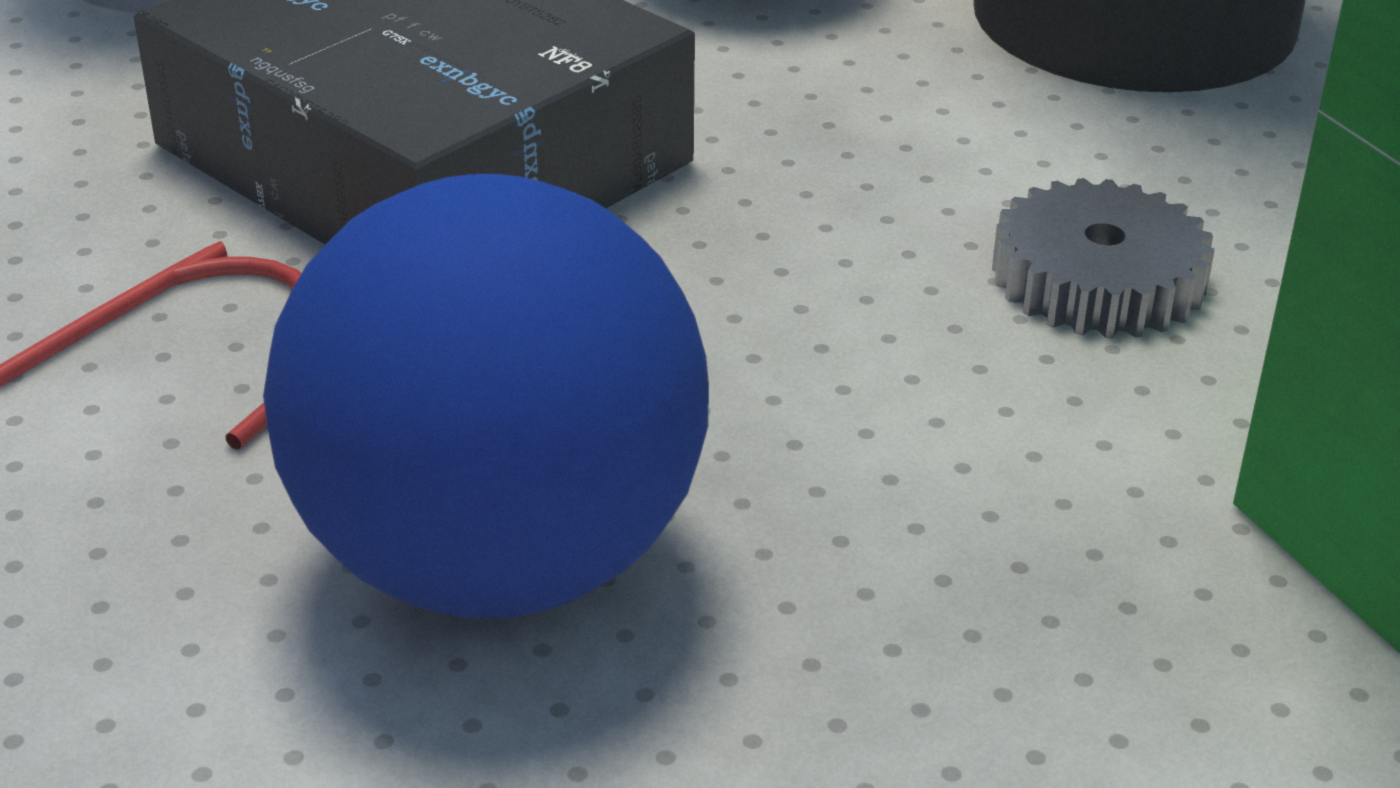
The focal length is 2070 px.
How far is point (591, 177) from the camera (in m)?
0.409
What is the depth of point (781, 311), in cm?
39.0
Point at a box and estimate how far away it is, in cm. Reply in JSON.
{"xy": [416, 97], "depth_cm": 39.0}
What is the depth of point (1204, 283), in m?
0.388
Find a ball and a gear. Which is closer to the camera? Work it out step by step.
Ball: pixel (486, 396), depth ~ 28.0 cm
Gear: pixel (1102, 257), depth ~ 38.8 cm
Comparison: 28.0 < 38.8
Closer to the camera: ball
